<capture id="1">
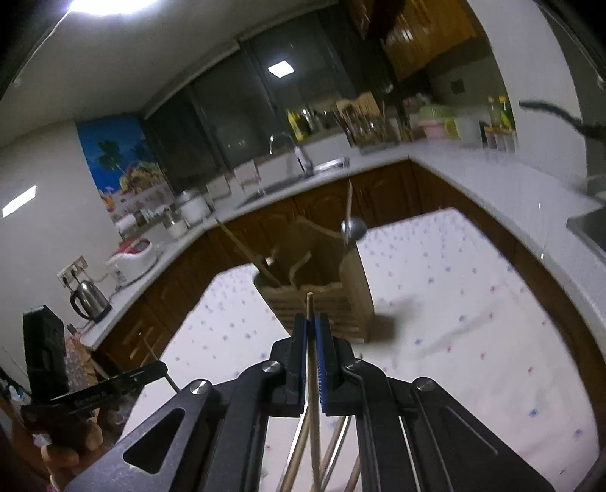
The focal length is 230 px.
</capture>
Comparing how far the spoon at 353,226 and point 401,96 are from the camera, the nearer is the spoon at 353,226.
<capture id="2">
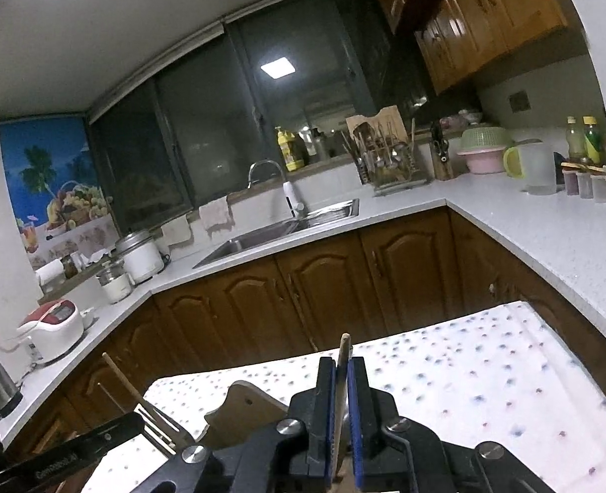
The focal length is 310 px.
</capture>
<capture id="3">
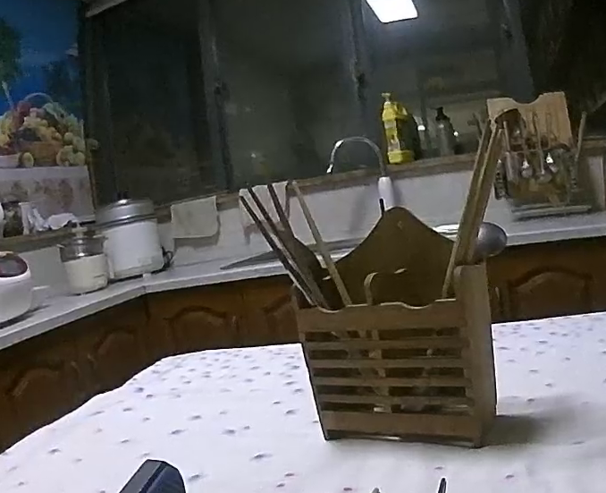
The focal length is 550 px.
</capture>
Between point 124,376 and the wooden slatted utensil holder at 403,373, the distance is 137.6 centimeters.
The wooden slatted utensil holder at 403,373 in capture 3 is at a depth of 41.0 centimeters.
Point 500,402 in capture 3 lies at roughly 45.5 centimeters from the camera.
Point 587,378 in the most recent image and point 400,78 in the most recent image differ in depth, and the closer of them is point 587,378 in the most recent image.
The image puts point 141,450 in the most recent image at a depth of 49.3 centimeters.
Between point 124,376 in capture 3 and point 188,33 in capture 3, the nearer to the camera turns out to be point 124,376 in capture 3.
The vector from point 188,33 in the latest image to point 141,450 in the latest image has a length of 232.4 centimeters.
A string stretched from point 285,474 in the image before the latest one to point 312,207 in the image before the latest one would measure 166.2 centimeters.
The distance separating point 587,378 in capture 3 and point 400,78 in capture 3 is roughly 186.8 centimeters.
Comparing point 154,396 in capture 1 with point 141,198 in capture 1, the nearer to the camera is point 154,396 in capture 1.
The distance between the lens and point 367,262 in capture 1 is 49.8 centimeters.
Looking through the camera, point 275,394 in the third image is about 60.2 centimeters away.
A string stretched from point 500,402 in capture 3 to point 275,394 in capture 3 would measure 25.5 centimeters.
